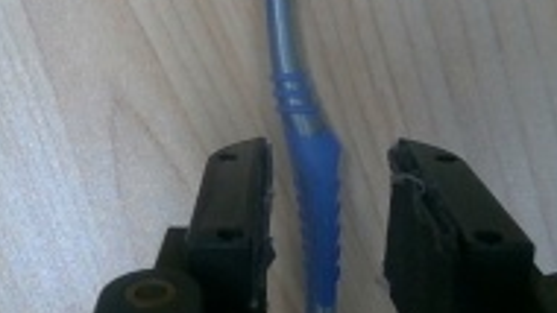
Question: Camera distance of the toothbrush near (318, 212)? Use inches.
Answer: 5in

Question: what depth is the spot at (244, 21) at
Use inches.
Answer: 6in

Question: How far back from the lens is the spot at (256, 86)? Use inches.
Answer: 6in

